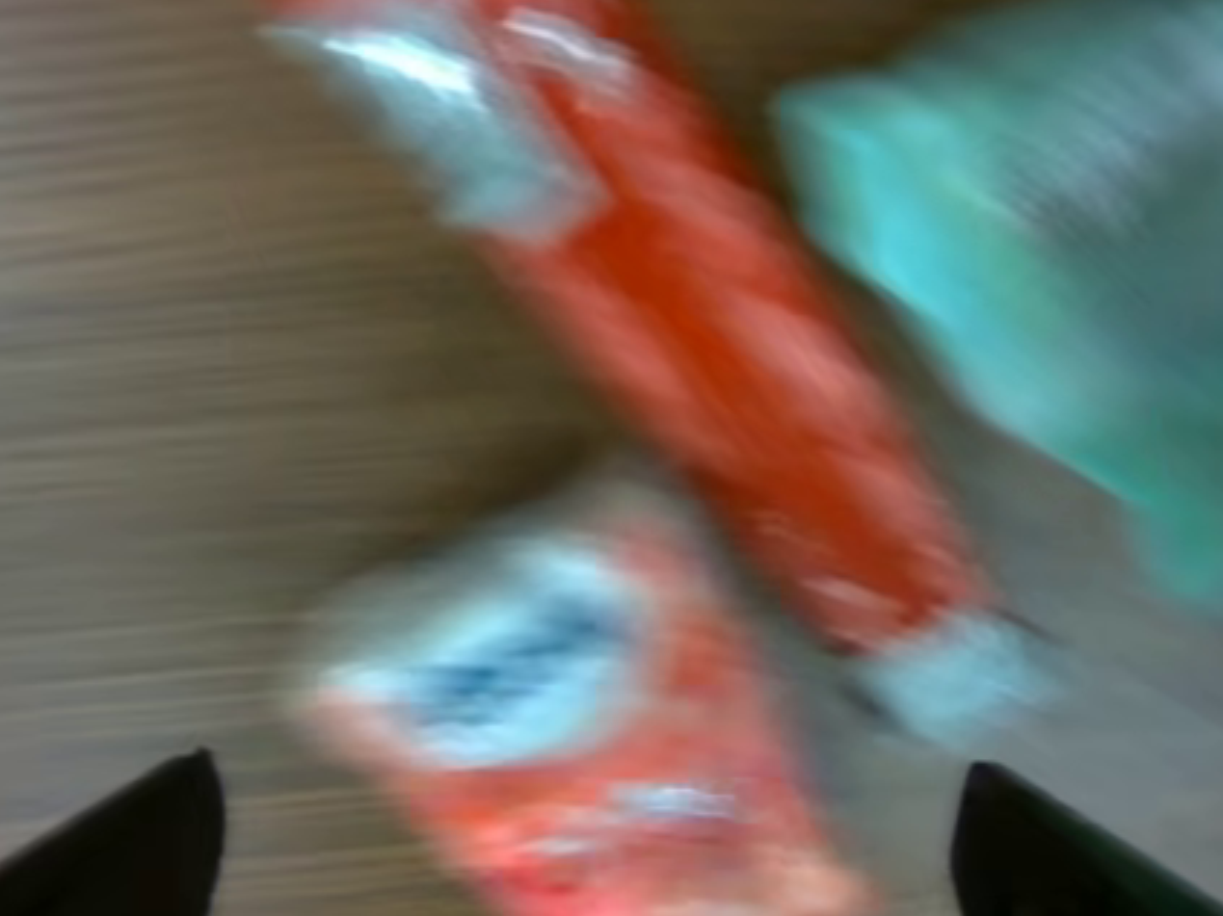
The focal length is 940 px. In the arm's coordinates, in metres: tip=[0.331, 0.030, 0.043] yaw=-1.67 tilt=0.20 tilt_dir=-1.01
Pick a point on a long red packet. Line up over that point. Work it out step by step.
Long red packet: at (484, 36)
Spot straight below the gripper: (554, 672)
Gap right in the image ~ -0.007 m
Gap up in the image ~ 0.078 m
Image right, in the arm's axes = (cos(yaw), sin(yaw)) = (cos(-1.67), sin(-1.67)) = (-0.099, -0.995)
Image up, in the arm's axes = (-sin(yaw), cos(yaw)) = (0.995, -0.099)
Move = gap right * image right + gap up * image up = -0.007 * (-0.099, -0.995) + 0.078 * (0.995, -0.099) = (0.078, -0.001) m
Target = tip + move = (0.331, 0.030) + (0.078, -0.001) = (0.409, 0.029) m
Distance to move = sqrt(0.078**2 + (-0.001)**2) = 0.078 m
Already lined up (within 0.02 m)? 0.078 >= 0.02, so no
